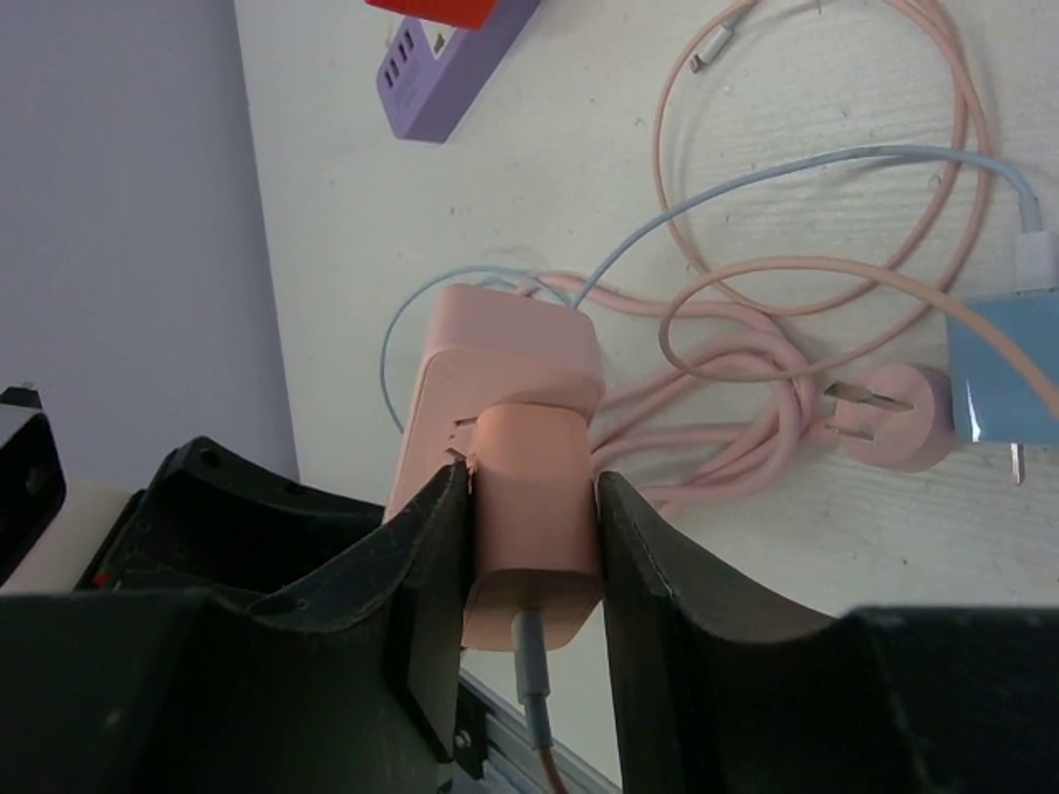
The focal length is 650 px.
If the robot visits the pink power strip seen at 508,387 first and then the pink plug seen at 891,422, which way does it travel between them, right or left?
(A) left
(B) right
B

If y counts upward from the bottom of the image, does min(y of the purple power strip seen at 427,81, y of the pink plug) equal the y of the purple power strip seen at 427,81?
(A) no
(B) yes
A

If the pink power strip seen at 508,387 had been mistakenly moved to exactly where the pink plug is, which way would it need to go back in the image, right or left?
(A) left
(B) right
A

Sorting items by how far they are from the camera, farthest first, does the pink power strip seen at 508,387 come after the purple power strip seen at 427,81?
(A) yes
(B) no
A

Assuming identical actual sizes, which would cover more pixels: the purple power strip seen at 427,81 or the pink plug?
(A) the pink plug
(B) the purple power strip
A

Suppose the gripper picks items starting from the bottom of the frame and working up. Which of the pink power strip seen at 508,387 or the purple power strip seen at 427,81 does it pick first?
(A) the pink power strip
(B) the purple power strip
A

